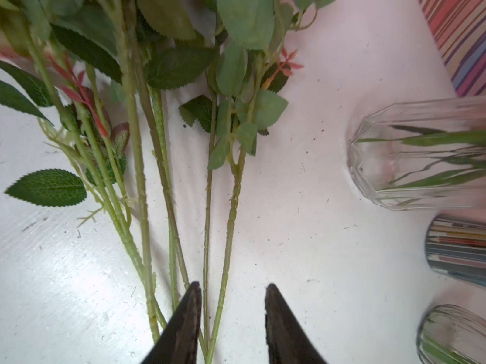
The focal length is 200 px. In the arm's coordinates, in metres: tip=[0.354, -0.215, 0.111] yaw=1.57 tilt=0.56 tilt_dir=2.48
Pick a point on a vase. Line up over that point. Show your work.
Vase: pixel (435, 154)
Going straight down, the gripper lands at: (192, 233)
Offset right in the image: about 0.198 m
Offset up in the image: about 0.067 m
Image right, in the arm's axes = (cos(yaw), sin(yaw)) = (cos(1.57), sin(1.57)) = (0.001, 1.000)
Image up, in the arm's axes = (-sin(yaw), cos(yaw)) = (-1.000, 0.001)
Move = offset right * image right + offset up * image up = 0.198 * (0.001, 1.000) + 0.067 * (-1.000, 0.001) = (-0.067, 0.198) m
New position = tip + move = (0.354, -0.215) + (-0.067, 0.198) = (0.287, -0.017) m
Length of the move = sqrt((-0.067)^2 + 0.198^2) = 0.209 m
Already lined up (within 0.02 m)? 0.209 >= 0.02, so no
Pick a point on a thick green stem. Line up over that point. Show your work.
Thick green stem: pixel (242, 152)
Going straight down, the gripper lands at: (192, 233)
Offset right in the image: about 0.030 m
Offset up in the image: about 0.067 m
Image right, in the arm's axes = (cos(yaw), sin(yaw)) = (cos(1.57), sin(1.57)) = (0.001, 1.000)
Image up, in the arm's axes = (-sin(yaw), cos(yaw)) = (-1.000, 0.001)
Move = offset right * image right + offset up * image up = 0.030 * (0.001, 1.000) + 0.067 * (-1.000, 0.001) = (-0.067, 0.030) m
New position = tip + move = (0.354, -0.215) + (-0.067, 0.030) = (0.287, -0.185) m
Length of the move = sqrt((-0.067)^2 + 0.030^2) = 0.073 m
Already lined up (within 0.02 m)? 0.073 >= 0.02, so no
